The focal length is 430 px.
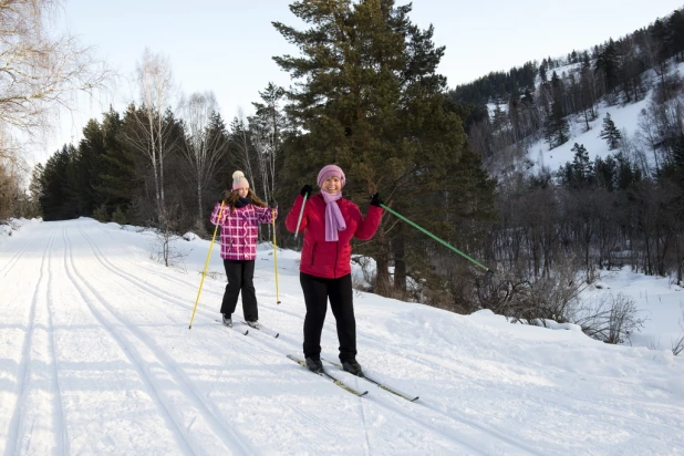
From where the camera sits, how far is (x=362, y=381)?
11.7ft

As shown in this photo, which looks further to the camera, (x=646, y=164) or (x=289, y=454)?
(x=646, y=164)

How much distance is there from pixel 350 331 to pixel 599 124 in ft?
299

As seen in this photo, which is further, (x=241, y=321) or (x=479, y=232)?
(x=479, y=232)

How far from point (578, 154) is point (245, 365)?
68632 millimetres

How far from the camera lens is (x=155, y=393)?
324 cm

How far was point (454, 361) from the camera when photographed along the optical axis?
4145mm

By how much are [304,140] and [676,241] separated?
3839 centimetres

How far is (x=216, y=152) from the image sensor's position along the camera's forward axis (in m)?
29.8

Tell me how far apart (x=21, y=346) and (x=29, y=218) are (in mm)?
54055

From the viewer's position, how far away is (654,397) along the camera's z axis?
3.26 metres

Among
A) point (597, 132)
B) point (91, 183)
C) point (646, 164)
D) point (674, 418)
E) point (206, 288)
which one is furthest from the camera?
point (597, 132)

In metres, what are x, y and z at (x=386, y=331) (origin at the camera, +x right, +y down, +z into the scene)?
(0.57, 1.31, 5.39)

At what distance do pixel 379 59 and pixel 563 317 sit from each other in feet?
32.2

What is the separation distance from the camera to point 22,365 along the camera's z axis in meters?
3.90

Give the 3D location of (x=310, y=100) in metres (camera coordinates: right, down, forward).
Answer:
(-1.07, -4.34, 14.45)

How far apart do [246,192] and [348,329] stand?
2.65m

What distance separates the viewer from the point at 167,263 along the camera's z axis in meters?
13.7

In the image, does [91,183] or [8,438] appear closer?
[8,438]

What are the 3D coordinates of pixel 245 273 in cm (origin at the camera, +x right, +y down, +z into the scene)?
(-127, 60, 560)

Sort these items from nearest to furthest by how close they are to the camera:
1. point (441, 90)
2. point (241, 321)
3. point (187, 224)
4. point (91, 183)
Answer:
point (241, 321)
point (441, 90)
point (187, 224)
point (91, 183)

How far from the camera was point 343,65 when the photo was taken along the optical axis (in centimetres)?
1315

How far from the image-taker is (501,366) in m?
4.01
